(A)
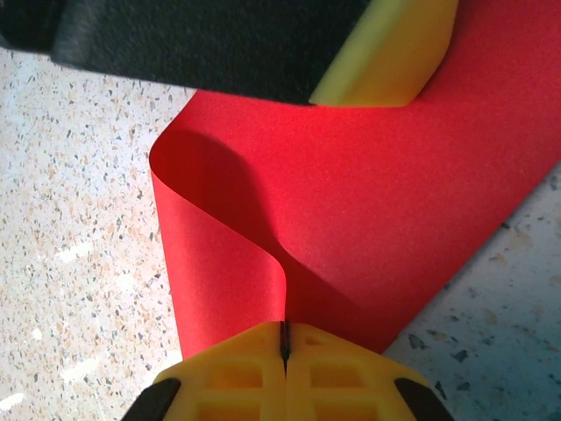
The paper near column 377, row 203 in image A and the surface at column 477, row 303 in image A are 3.2 cm apart.
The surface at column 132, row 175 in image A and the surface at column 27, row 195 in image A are 8.9 cm apart.
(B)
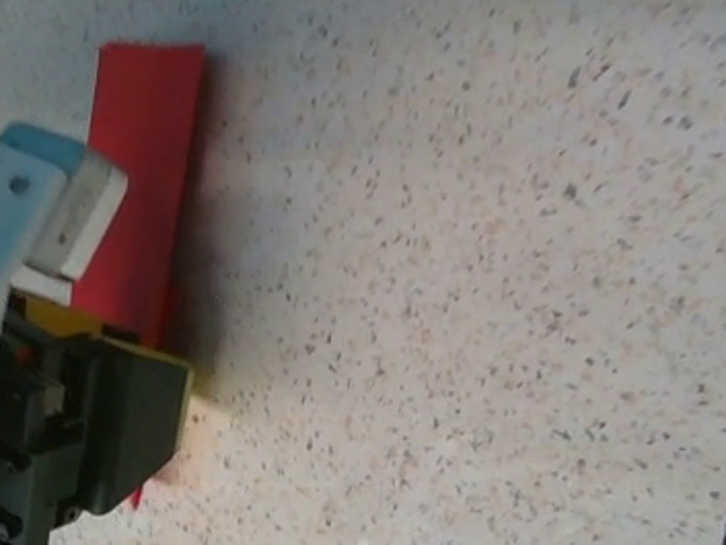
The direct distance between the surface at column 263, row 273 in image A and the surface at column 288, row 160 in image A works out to 3.4 cm.
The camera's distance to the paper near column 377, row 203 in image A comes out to 8.6 cm.
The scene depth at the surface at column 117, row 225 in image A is 14.3 cm.
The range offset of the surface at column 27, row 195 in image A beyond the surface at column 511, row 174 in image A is 11.0 cm.
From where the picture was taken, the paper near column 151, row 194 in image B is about 33.7 cm away.
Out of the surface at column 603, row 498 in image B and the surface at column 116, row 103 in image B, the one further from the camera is the surface at column 116, row 103 in image B.
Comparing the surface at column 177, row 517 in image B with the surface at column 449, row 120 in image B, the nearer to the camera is the surface at column 449, row 120 in image B.
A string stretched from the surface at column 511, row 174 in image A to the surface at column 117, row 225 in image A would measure 13.8 cm.
